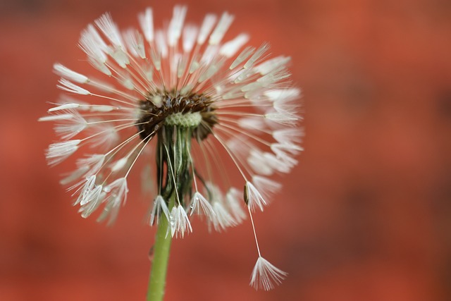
longest dimension the dandelion flower center -> 14mm
Find the depth of the dandelion flower center. -> 146mm
